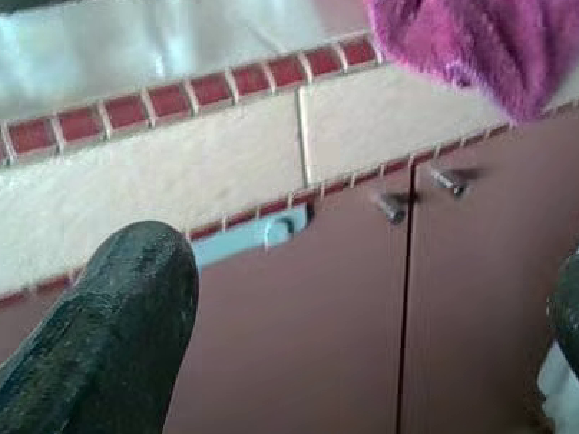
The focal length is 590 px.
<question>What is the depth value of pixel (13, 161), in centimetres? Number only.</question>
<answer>24.9</answer>
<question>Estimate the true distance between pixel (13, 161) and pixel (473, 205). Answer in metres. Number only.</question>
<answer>0.361</answer>
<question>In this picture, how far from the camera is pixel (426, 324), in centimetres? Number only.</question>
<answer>57.7</answer>
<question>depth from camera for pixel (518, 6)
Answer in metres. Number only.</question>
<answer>0.314</answer>
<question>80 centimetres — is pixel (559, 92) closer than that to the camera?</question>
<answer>Yes.</answer>
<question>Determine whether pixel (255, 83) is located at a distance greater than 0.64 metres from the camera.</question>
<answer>No.</answer>
